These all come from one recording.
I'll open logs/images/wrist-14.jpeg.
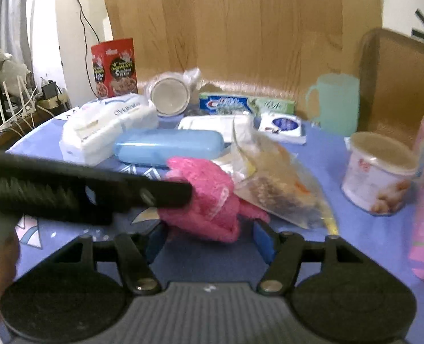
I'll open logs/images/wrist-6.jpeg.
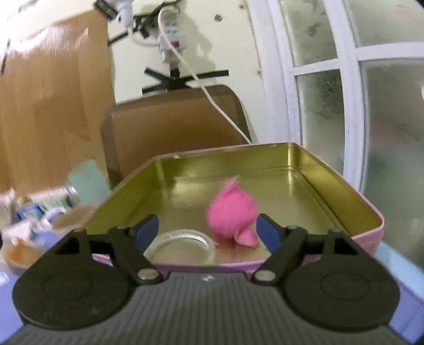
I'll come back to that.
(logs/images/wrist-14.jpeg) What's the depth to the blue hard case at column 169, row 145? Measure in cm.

The blue hard case at column 169, row 145 sits about 22.3 cm away.

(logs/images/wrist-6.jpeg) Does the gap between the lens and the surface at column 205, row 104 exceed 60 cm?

nope

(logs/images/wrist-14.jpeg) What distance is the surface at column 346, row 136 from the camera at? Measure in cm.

The depth is 27.2 cm.

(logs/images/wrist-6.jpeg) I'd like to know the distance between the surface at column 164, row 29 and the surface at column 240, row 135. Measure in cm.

Estimated: 29.1 cm.

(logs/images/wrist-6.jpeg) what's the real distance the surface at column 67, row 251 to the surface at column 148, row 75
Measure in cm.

43.1 cm or so.

